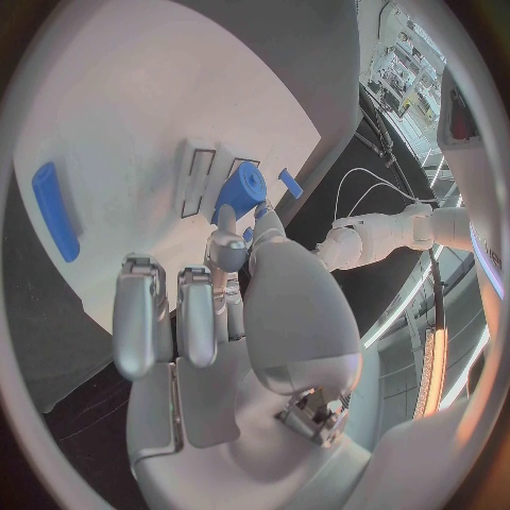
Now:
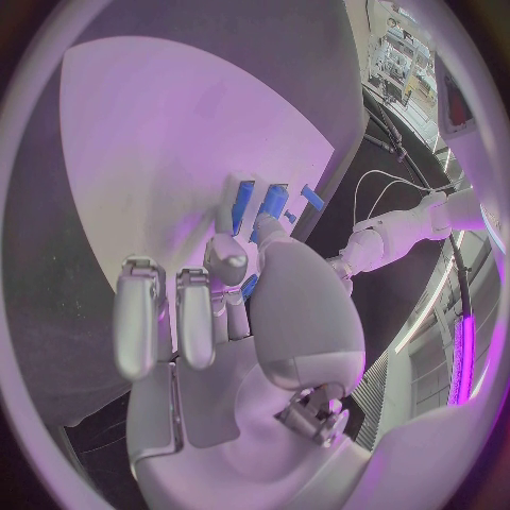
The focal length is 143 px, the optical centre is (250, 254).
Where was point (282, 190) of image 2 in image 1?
[252, 168]
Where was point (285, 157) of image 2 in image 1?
[260, 132]
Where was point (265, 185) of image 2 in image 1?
[229, 158]
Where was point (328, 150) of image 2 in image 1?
[315, 137]
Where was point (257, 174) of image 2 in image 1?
[222, 145]
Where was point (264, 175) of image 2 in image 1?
[230, 148]
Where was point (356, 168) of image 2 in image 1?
[342, 164]
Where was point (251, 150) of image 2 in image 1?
[215, 114]
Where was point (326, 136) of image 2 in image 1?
[313, 121]
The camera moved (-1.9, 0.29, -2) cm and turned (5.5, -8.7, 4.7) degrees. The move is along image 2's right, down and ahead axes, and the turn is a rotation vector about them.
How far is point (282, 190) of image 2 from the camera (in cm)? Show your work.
Match in image 1: (252, 168)
Lens distortion: too large to triangulate
Depth ≈ 14.7 cm
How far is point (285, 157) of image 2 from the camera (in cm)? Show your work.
Match in image 1: (260, 132)
Lens distortion: too large to triangulate
Depth ≈ 15.5 cm
